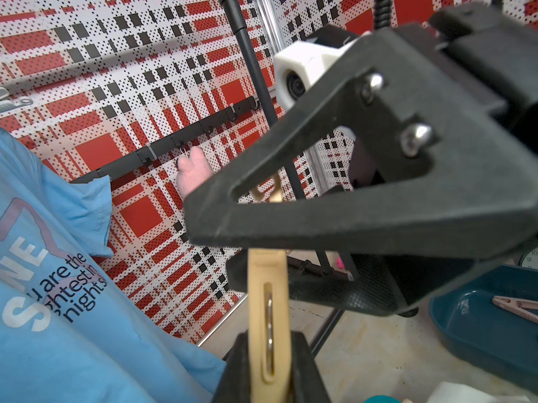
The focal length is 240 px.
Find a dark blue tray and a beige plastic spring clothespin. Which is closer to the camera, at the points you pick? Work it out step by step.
Dark blue tray: pixel (490, 337), depth ≈ 37.8 cm
Beige plastic spring clothespin: pixel (268, 269), depth ≈ 8.2 cm
Compare the depths: 8.2 < 37.8
Closer: beige plastic spring clothespin
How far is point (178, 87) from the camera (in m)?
0.575
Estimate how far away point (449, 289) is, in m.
0.090
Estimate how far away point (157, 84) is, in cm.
54.7
